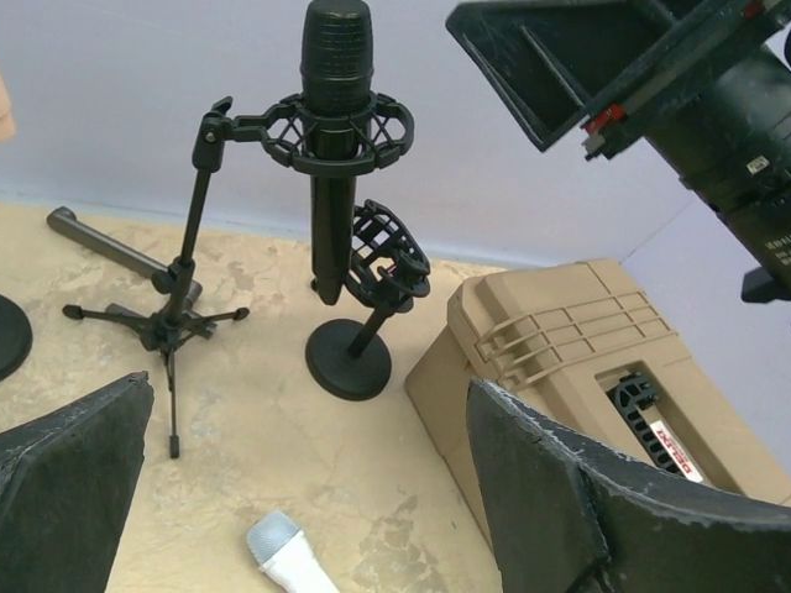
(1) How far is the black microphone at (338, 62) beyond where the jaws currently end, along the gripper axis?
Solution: approx. 23.1 cm
